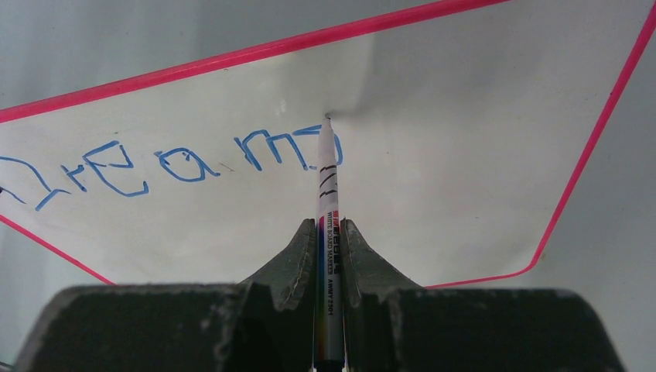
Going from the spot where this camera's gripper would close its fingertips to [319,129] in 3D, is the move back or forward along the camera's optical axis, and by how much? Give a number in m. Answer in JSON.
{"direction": "forward", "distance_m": 0.046}

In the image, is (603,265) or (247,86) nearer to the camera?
(247,86)

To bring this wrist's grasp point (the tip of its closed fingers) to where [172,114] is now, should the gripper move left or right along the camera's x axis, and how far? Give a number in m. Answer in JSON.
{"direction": "left", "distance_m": 0.087}

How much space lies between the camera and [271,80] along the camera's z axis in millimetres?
170

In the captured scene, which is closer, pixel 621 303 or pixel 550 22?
pixel 550 22

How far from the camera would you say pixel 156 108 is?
0.589 ft

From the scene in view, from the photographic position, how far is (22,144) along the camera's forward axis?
19.4 cm

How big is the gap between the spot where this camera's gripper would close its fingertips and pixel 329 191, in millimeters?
15

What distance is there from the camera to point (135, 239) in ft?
0.89

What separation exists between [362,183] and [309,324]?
0.15 metres

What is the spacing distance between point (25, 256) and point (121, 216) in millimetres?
342

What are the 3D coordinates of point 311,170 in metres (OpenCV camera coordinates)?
(-0.013, -0.011, 0.222)

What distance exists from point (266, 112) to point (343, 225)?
89 mm

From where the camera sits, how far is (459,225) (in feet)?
0.91

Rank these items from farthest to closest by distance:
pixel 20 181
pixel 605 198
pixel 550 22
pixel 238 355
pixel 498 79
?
pixel 605 198, pixel 20 181, pixel 498 79, pixel 550 22, pixel 238 355

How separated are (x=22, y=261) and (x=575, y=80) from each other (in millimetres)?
643

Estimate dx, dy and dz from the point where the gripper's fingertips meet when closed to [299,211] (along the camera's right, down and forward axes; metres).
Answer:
(-0.023, 0.001, 0.104)

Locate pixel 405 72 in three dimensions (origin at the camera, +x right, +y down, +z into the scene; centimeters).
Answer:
(3.8, -5.9, 17.0)

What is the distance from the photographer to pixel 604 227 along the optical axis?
360mm

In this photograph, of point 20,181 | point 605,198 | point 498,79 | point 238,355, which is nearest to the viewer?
point 238,355

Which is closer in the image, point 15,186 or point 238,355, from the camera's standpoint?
point 238,355

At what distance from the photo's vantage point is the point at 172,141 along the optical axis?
19.7cm

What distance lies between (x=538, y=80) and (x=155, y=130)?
21.4 cm

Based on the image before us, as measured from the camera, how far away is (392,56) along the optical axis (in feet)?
0.54

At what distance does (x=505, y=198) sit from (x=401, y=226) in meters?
0.08

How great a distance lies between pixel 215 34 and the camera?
415 millimetres

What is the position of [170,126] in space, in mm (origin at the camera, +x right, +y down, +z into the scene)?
(-91, -35, 189)
